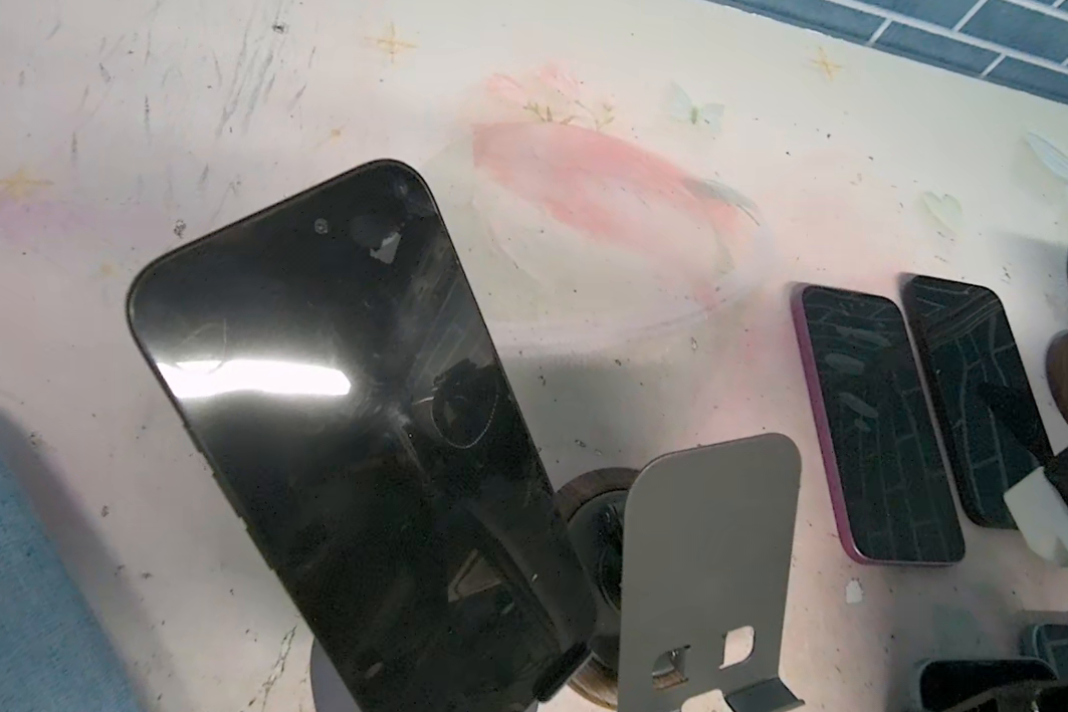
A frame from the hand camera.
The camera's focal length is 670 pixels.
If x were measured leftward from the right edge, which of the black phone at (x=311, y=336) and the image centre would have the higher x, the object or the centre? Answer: the object
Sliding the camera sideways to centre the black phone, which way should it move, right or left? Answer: left
